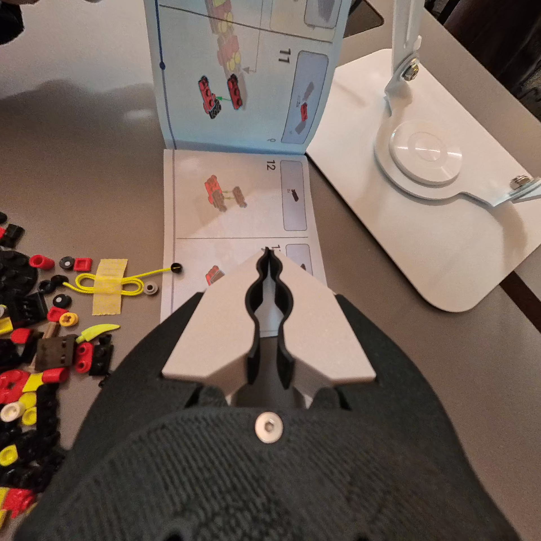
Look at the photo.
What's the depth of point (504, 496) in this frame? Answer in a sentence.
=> From where the picture was taken, point (504, 496) is about 13.4 centimetres away.
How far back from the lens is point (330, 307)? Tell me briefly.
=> The image puts point (330, 307) at a depth of 8.8 centimetres.
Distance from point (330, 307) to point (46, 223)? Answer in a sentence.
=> The vector from point (46, 223) to point (330, 307) has a length of 17.9 centimetres.
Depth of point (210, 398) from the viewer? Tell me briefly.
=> The range from the camera to point (210, 398) is 5.8 centimetres.
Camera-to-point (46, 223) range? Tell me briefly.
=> Point (46, 223) sits 14.3 centimetres from the camera.
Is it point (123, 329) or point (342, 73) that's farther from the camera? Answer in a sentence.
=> Checking point (123, 329) against point (342, 73), the farther from the camera turns out to be point (342, 73).
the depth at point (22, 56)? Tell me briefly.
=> The image puts point (22, 56) at a depth of 17.3 centimetres.
